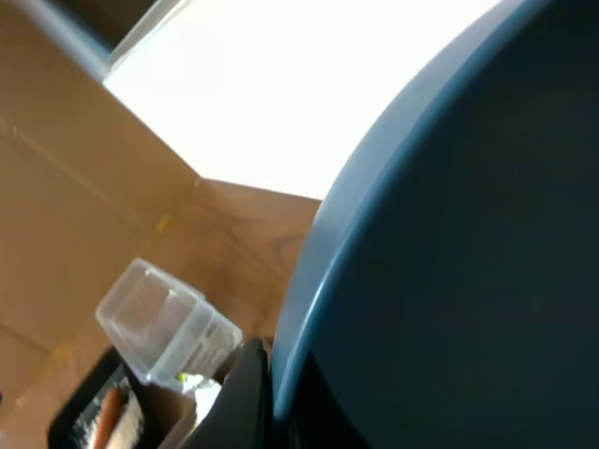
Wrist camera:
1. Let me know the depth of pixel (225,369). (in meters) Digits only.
0.566
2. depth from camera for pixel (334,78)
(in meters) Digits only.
0.383
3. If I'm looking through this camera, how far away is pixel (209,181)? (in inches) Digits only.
42.8
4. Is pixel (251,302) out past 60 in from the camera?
no
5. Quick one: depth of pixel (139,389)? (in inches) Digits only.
26.1
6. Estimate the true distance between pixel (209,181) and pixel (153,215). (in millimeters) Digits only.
180
